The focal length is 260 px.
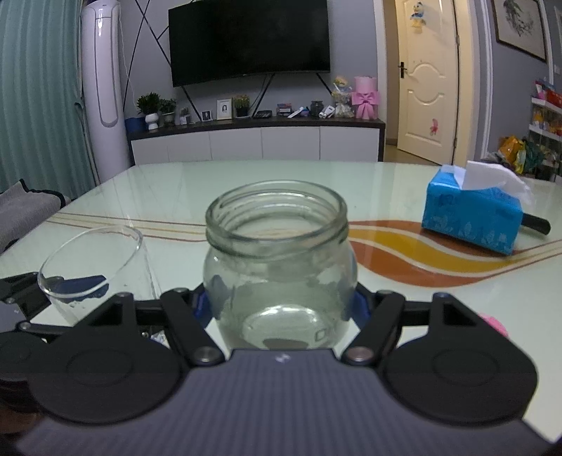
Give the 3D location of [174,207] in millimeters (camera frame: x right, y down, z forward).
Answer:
(-177, -16, 410)

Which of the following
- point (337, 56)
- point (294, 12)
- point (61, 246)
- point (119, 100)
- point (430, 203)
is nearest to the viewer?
point (61, 246)

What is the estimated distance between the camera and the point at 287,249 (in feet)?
0.288

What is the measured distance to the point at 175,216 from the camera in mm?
379

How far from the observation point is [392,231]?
0.313 metres

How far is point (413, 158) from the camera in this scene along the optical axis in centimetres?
229.1

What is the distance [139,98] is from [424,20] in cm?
268.8

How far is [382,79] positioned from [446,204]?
1.722 metres

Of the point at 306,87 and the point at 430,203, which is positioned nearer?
the point at 430,203

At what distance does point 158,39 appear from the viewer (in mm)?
1683

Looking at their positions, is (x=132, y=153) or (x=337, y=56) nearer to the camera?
(x=337, y=56)

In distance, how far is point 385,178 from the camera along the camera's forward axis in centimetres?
48.3

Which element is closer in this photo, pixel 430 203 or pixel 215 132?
pixel 430 203

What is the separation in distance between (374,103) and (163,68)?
172.8 cm

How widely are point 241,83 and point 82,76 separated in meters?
1.466

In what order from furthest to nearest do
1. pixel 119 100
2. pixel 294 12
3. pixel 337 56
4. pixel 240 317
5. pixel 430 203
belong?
pixel 119 100, pixel 337 56, pixel 294 12, pixel 430 203, pixel 240 317

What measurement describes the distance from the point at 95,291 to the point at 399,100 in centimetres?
294.5

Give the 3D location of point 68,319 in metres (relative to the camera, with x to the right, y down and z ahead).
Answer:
(-0.139, 0.067, 0.118)

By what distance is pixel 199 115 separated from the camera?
197.0cm

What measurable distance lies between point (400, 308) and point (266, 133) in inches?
64.79

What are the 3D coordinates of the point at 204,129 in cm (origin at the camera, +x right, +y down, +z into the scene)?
(-53.1, -60.8, 168.9)

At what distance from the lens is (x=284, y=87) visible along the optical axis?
5.800ft

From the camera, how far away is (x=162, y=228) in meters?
0.349
